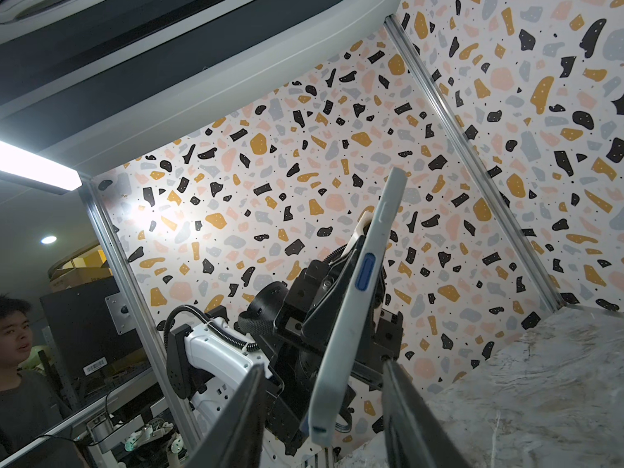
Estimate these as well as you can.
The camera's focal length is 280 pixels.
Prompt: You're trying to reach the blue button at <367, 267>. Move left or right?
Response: right

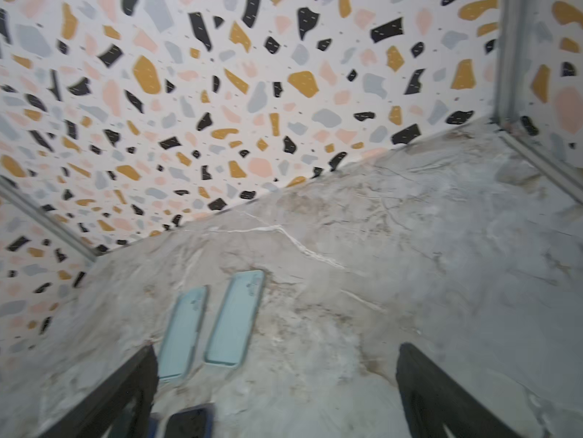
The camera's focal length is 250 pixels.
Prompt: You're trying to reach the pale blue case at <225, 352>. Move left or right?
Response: left

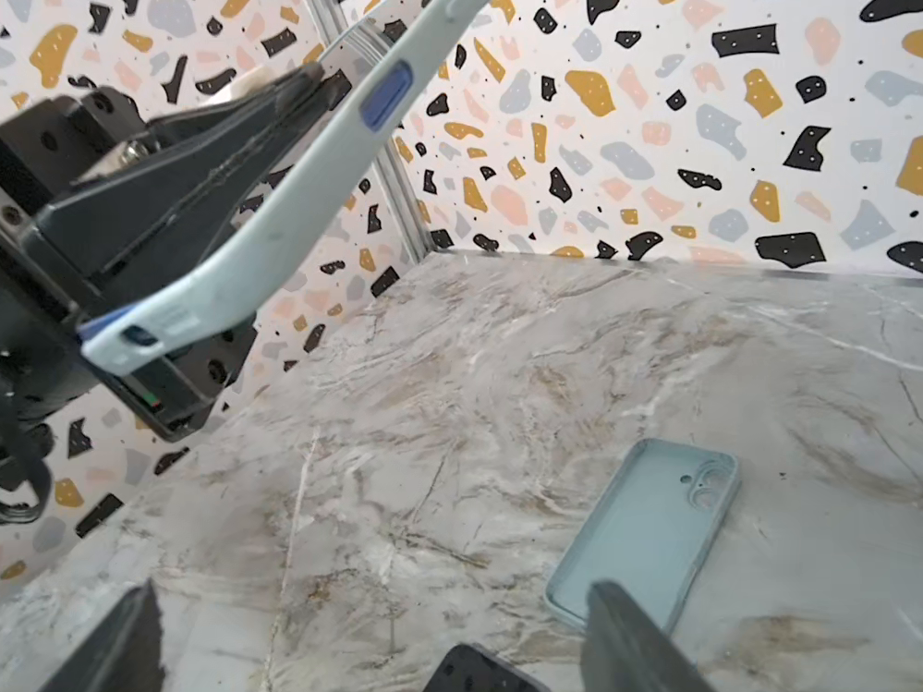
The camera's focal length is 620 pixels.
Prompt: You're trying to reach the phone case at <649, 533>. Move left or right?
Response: right

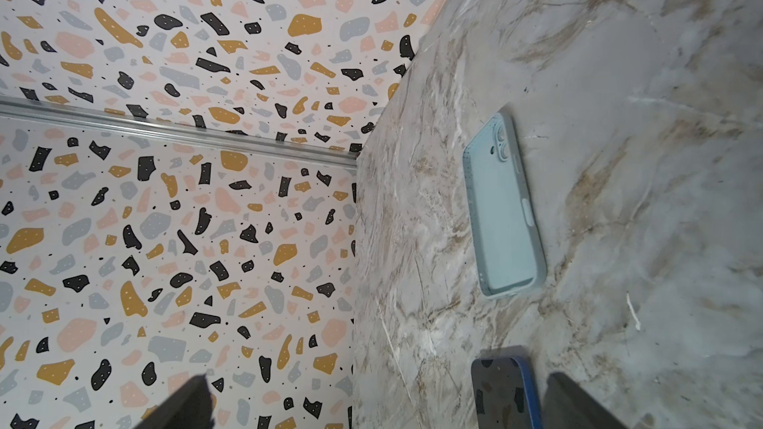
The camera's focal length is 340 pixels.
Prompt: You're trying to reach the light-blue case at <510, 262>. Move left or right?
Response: right

